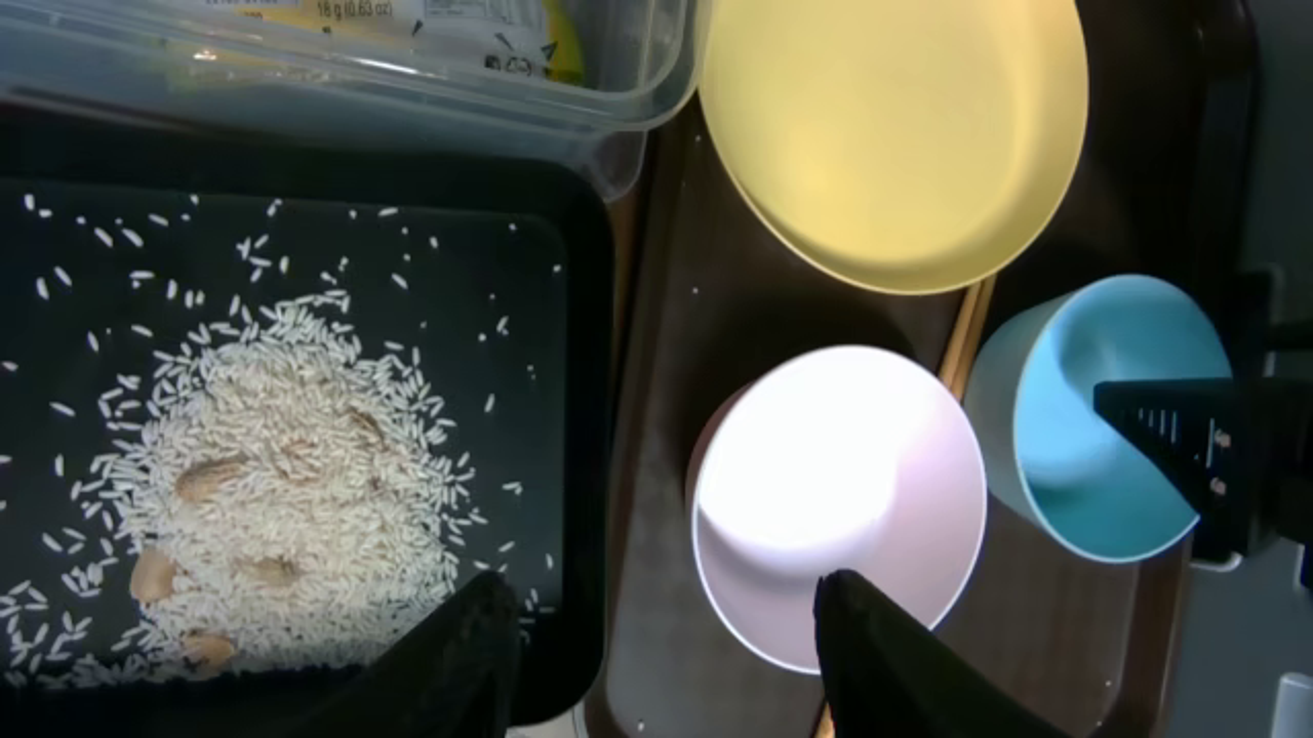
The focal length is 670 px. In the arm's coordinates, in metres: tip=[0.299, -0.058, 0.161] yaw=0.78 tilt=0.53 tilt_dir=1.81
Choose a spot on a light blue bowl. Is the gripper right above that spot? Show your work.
Light blue bowl: pixel (1129, 329)
Spot straight below the gripper: (533, 453)
Offset right in the picture ~ 0.264 m
Offset up in the picture ~ 0.052 m
Picture right, in the arm's axes = (cos(yaw), sin(yaw)) = (cos(0.78), sin(0.78)) = (0.711, 0.703)
Picture up, in the arm's axes = (-sin(yaw), cos(yaw)) = (-0.703, 0.711)
Move = offset right * picture right + offset up * picture up = 0.264 * (0.711, 0.703) + 0.052 * (-0.703, 0.711) = (0.151, 0.223) m
New position = tip + move = (0.299, -0.058) + (0.151, 0.223) = (0.450, 0.165) m
Distance to move = sqrt(0.151**2 + 0.223**2) = 0.269 m
Lined up (within 0.02 m)? 0.269 >= 0.02, so no
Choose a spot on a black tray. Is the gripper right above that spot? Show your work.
Black tray: pixel (103, 173)
Spot straight below the gripper: (533, 453)
Offset right in the picture ~ -0.136 m
Offset up in the picture ~ 0.093 m
Picture right, in the arm's axes = (cos(yaw), sin(yaw)) = (cos(0.78), sin(0.78)) = (0.711, 0.703)
Picture up, in the arm's axes = (-sin(yaw), cos(yaw)) = (-0.703, 0.711)
Move = offset right * picture right + offset up * picture up = -0.136 * (0.711, 0.703) + 0.093 * (-0.703, 0.711) = (-0.162, -0.029) m
New position = tip + move = (0.299, -0.058) + (-0.162, -0.029) = (0.137, -0.087) m
Distance to move = sqrt((-0.162)**2 + (-0.029)**2) = 0.165 m
Lined up (within 0.02 m)? 0.165 >= 0.02, so no
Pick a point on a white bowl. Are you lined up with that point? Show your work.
White bowl: pixel (836, 470)
Spot straight below the gripper: (533, 453)
Offset right in the picture ~ 0.129 m
Offset up in the picture ~ -0.011 m
Picture right, in the arm's axes = (cos(yaw), sin(yaw)) = (cos(0.78), sin(0.78)) = (0.711, 0.703)
Picture up, in the arm's axes = (-sin(yaw), cos(yaw)) = (-0.703, 0.711)
Move = offset right * picture right + offset up * picture up = 0.129 * (0.711, 0.703) + (-0.011) * (-0.703, 0.711) = (0.099, 0.083) m
New position = tip + move = (0.299, -0.058) + (0.099, 0.083) = (0.398, 0.025) m
Distance to move = sqrt(0.099**2 + 0.083**2) = 0.129 m
Lined up (within 0.02 m)? 0.129 >= 0.02, so no
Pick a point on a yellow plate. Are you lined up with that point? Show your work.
Yellow plate: pixel (895, 105)
Spot straight below the gripper: (533, 453)
Offset right in the picture ~ 0.155 m
Offset up in the picture ~ 0.149 m
Picture right, in the arm's axes = (cos(yaw), sin(yaw)) = (cos(0.78), sin(0.78)) = (0.711, 0.703)
Picture up, in the arm's axes = (-sin(yaw), cos(yaw)) = (-0.703, 0.711)
Move = offset right * picture right + offset up * picture up = 0.155 * (0.711, 0.703) + 0.149 * (-0.703, 0.711) = (0.005, 0.215) m
New position = tip + move = (0.299, -0.058) + (0.005, 0.215) = (0.304, 0.157) m
Distance to move = sqrt(0.005**2 + 0.215**2) = 0.215 m
Lined up (within 0.02 m)? 0.215 >= 0.02, so no
